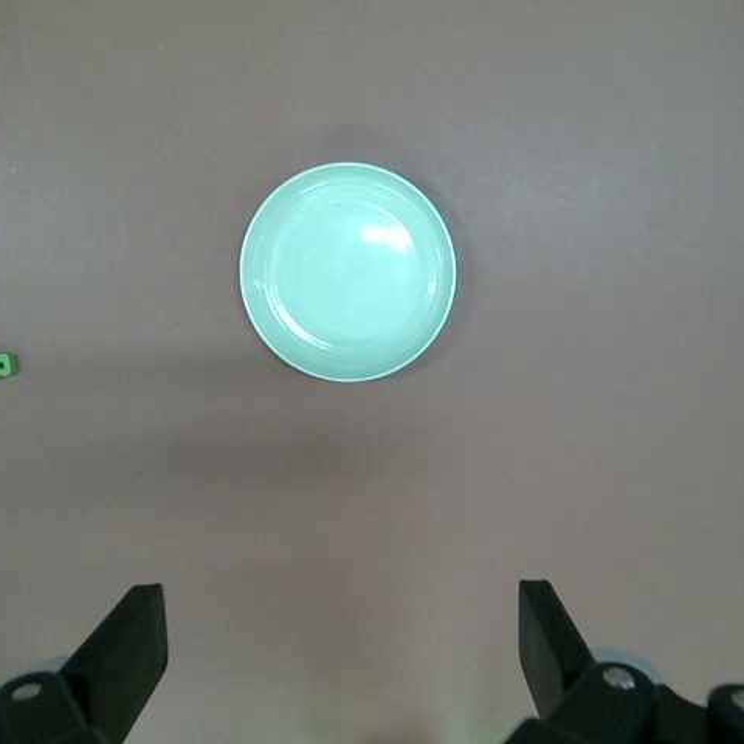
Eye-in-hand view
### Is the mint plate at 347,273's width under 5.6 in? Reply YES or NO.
NO

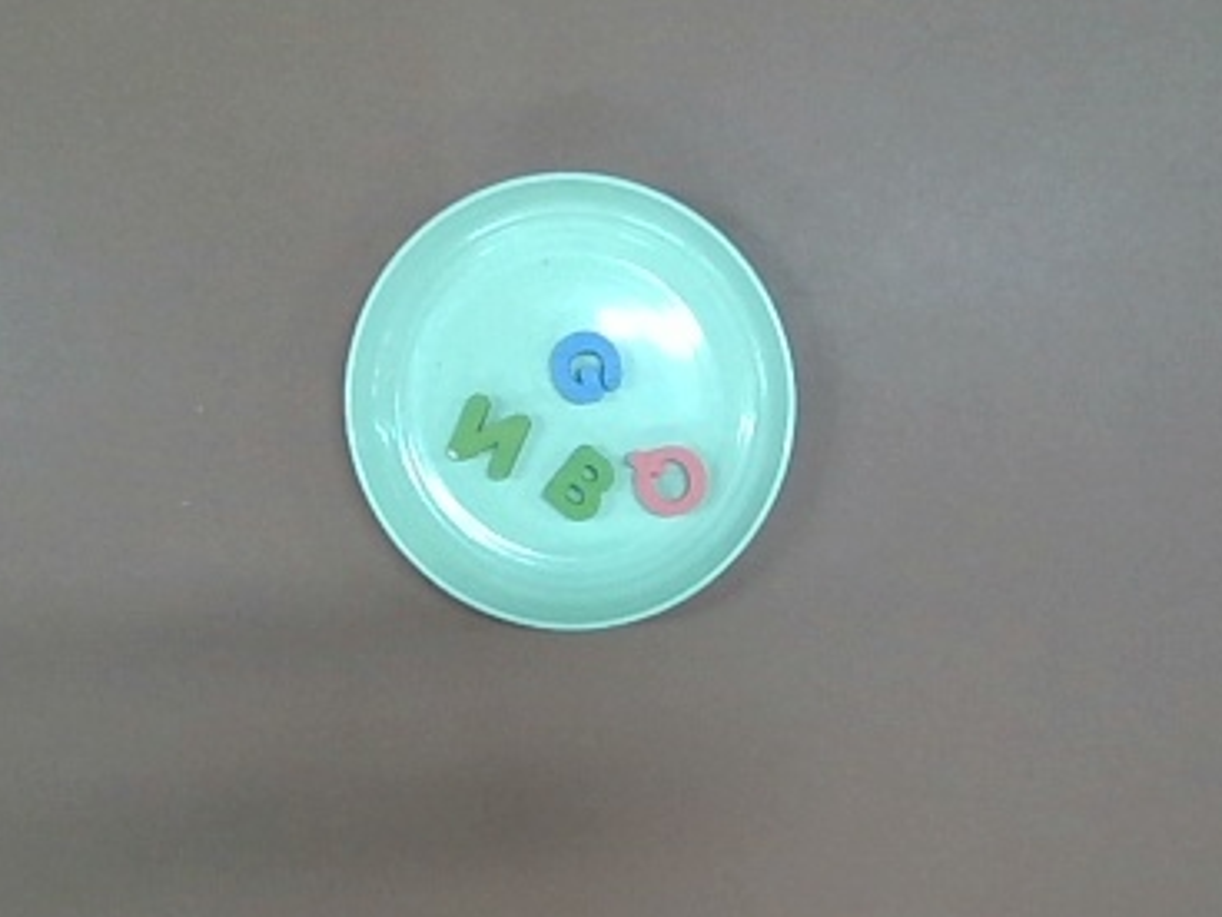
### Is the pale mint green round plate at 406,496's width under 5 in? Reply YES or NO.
NO

